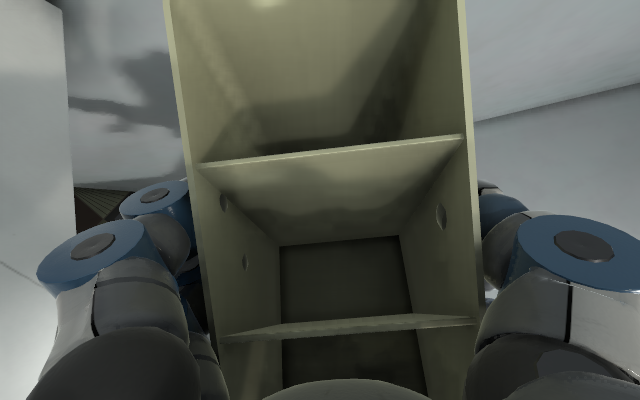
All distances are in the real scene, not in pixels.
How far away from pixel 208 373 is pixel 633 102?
3.822 ft

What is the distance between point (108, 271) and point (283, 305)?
0.127m

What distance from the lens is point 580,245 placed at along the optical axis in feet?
0.222

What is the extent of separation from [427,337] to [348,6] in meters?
0.147

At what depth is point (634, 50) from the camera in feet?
1.885

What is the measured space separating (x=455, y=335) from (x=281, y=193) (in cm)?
8.2

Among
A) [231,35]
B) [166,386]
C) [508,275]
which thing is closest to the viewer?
[166,386]

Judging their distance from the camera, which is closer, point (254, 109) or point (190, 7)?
point (190, 7)

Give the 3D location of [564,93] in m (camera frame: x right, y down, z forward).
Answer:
(0.658, -0.287, 0.764)

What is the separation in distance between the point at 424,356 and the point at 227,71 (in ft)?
0.548

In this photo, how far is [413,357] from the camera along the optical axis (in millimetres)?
159

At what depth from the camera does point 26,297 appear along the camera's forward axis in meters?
0.220

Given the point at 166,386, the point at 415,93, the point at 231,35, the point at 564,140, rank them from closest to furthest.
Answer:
the point at 166,386
the point at 231,35
the point at 415,93
the point at 564,140

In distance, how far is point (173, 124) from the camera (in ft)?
1.944

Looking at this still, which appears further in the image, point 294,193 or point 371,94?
point 371,94

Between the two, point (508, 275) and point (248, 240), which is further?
point (248, 240)

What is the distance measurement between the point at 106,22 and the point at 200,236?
0.369 metres

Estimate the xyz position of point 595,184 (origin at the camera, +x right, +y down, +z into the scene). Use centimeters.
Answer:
(76.7, -4.3, 79.0)

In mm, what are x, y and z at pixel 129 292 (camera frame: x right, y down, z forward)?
(-38, 18, 56)

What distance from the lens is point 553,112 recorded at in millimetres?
830

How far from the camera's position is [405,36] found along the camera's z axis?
104 mm

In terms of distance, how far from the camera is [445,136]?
0.081m

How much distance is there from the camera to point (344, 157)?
0.085m
